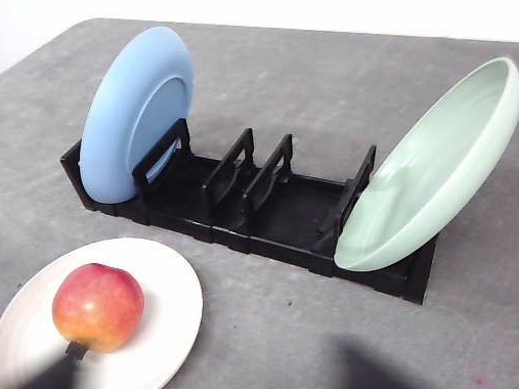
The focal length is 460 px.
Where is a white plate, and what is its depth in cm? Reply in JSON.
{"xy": [117, 380], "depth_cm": 41.1}
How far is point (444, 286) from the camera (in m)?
0.415
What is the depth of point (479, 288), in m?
0.407
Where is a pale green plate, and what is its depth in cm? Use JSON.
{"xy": [447, 155], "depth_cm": 41.2}
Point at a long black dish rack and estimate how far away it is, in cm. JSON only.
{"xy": [269, 211], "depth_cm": 51.7}
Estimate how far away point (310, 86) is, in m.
0.682
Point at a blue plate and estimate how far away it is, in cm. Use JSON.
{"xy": [142, 97], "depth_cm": 44.8}
